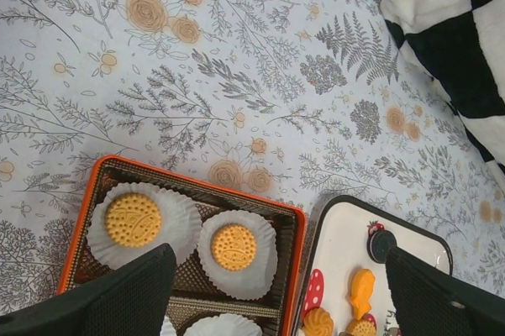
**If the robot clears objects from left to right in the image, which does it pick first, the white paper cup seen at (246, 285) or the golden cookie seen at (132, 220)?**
the golden cookie

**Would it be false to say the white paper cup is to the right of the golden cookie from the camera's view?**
no

